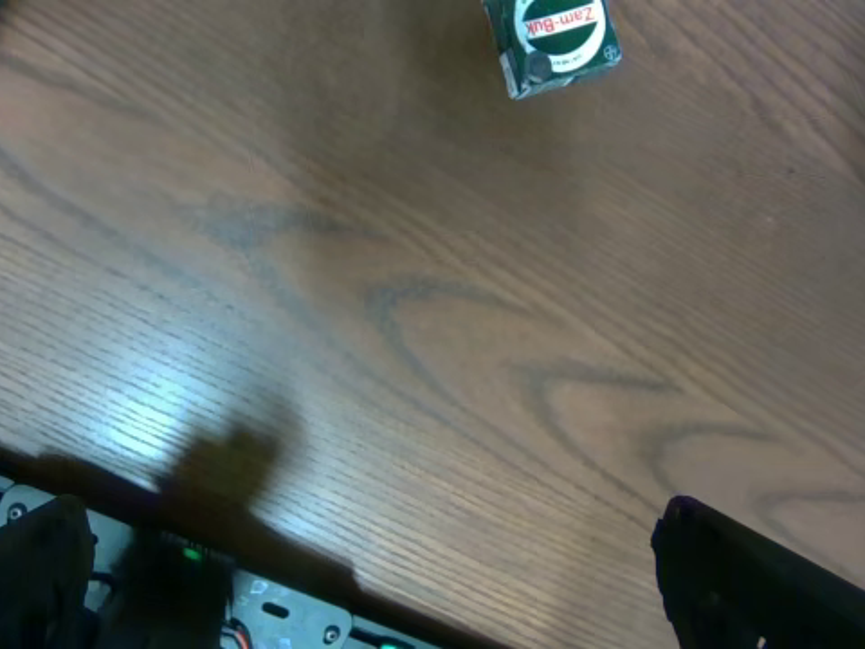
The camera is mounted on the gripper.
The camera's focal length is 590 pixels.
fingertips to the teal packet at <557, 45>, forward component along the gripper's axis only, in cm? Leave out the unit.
28.8
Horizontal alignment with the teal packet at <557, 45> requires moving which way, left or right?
right
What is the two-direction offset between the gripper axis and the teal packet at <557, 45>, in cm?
10.6 right and 6.9 up
